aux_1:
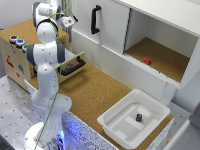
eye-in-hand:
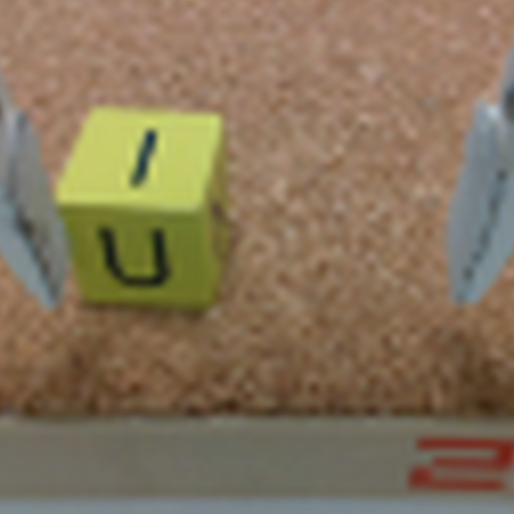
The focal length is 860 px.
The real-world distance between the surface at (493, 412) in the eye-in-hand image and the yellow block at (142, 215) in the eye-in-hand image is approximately 3.5 in.
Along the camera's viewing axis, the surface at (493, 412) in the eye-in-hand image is 7.5 in out.
